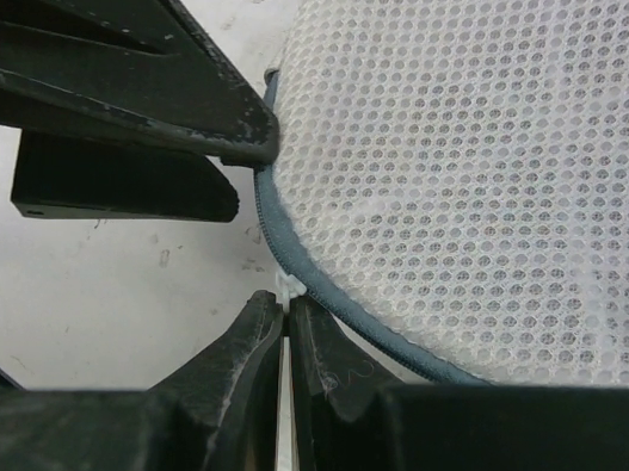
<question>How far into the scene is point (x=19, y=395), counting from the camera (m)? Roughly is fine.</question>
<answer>0.03</answer>
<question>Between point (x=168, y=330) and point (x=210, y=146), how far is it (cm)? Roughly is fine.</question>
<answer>19</answer>
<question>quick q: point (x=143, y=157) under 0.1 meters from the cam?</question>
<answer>no</answer>
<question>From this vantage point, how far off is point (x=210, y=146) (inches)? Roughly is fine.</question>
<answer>5</answer>
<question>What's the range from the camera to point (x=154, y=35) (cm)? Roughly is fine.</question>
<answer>13</answer>
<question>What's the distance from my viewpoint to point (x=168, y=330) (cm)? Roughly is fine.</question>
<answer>29</answer>
